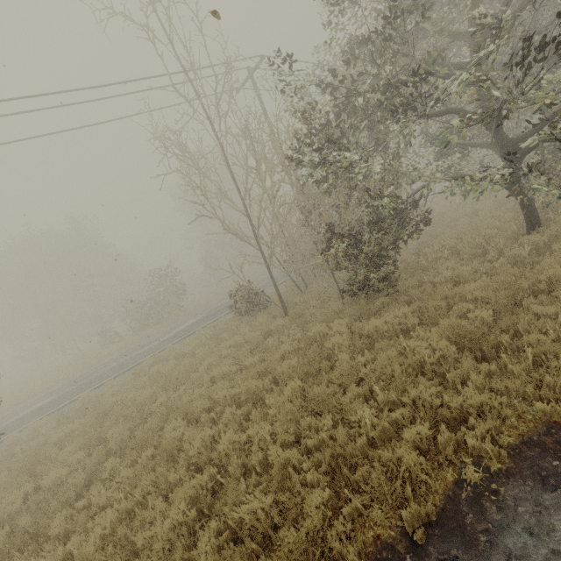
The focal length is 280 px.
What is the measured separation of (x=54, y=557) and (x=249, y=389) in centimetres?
436

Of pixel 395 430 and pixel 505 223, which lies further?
pixel 505 223

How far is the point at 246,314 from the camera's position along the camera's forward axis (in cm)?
1617

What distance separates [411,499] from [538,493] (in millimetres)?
1367

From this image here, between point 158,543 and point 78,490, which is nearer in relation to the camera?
point 158,543

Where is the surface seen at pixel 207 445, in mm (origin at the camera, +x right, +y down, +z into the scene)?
(-1562, 3525, 5984)

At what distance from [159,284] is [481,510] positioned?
1100 inches

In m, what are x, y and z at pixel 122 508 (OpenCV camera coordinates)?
(-3.03, 4.38, 5.38)

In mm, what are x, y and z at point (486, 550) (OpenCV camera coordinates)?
(2144, 2821, 2926)

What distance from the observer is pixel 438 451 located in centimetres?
408

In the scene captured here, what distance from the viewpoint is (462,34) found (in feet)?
27.2

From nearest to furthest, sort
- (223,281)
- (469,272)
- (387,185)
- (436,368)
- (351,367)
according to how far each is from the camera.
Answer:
1. (436,368)
2. (351,367)
3. (469,272)
4. (387,185)
5. (223,281)

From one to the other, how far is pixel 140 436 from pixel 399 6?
38.7ft

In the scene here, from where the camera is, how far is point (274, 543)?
12.1 ft

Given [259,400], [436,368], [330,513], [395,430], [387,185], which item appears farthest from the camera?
[387,185]

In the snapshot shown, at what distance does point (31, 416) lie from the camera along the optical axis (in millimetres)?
14672

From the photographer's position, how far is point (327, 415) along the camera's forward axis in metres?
5.20

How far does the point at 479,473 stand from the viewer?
3.46 metres

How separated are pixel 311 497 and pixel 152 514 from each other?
296 cm

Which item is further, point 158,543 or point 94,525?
point 94,525

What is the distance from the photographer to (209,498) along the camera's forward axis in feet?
15.4

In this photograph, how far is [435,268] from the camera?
10.6 m

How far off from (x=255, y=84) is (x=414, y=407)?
1682 centimetres
